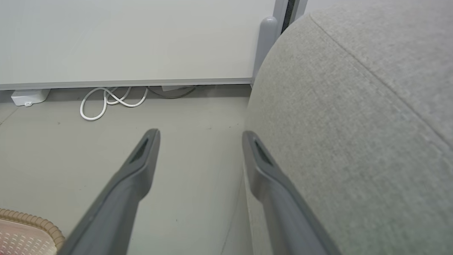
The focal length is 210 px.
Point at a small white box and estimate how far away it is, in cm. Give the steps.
Position in the image: (28, 96)
Edges: (12, 98), (46, 97)
Apparent size = sqrt((46 - 12)**2 + (98 - 97)**2) = 34 px
True size ~ 9.9 cm
Depth = focal length * true size / apparent size = 210 * 9.9 / 34 = 61.1 cm
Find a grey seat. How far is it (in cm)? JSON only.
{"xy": [358, 123], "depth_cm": 10.9}
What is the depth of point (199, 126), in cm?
57.0
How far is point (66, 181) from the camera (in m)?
0.451
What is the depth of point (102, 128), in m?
0.569
